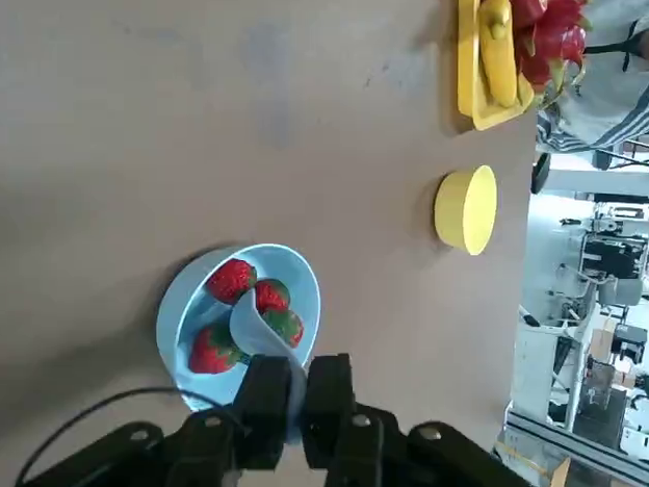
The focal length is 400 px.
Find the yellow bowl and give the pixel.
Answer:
(466, 209)

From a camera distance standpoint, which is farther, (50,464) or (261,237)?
(261,237)

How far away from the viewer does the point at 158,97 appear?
0.239 m

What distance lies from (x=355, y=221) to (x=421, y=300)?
0.202 meters

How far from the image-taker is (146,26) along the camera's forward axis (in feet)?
0.745

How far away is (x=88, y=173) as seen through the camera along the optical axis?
217 mm

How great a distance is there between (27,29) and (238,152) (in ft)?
0.428

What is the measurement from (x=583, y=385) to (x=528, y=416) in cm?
186.4

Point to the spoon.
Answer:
[260, 325]

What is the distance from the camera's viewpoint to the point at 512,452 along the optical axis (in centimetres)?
285.8

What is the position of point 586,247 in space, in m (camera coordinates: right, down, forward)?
(3.979, 0.056, 6.048)

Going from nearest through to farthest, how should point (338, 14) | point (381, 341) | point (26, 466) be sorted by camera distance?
point (26, 466) < point (338, 14) < point (381, 341)

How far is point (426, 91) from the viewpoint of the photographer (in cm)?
46.9

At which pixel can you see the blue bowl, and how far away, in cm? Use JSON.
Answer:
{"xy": [180, 305], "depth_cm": 23.9}

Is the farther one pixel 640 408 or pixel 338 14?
pixel 640 408

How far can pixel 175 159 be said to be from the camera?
25.2 centimetres

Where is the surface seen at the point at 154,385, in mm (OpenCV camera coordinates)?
(-113, 95, 266)

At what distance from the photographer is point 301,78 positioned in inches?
12.60

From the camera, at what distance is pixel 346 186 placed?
0.385 m

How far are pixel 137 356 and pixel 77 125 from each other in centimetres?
14.1
